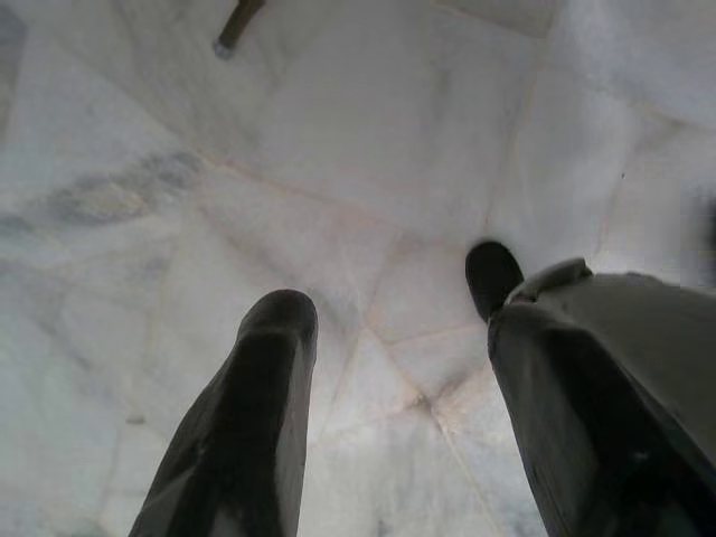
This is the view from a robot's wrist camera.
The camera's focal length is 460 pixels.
Operator: how far away is the surface at (329, 154) from the camera in this shot
Robot: 25.3 in
Operator: Of the two, the surface at (563, 351) and the surface at (455, 521), which one is farther back?
Robot: The surface at (455, 521)
Operator: How far away does the surface at (467, 269) sit from the point where this was shot?
Robot: 25.0 in
Operator: please estimate depth for the surface at (618, 157)
Robot: 23.4 in
Operator: How far away does the surface at (474, 145) sit from the point where this was shot?
Robot: 24.2 in
Operator: How far apart are the surface at (455, 521) and the surface at (563, 351) in real space, point to point?
Robot: 28.8 in
